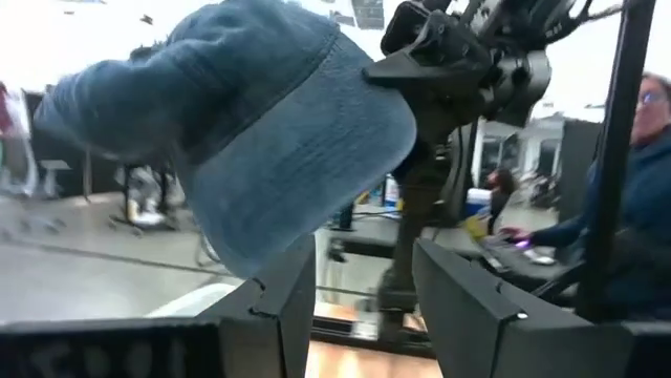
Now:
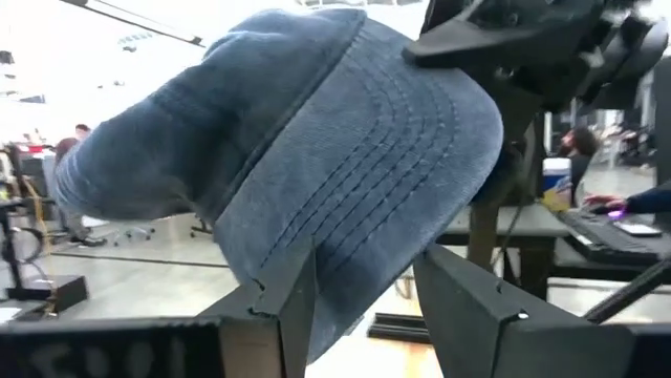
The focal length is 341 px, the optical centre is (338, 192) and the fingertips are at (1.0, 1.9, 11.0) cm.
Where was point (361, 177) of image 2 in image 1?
[325, 149]
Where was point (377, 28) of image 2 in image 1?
[347, 45]
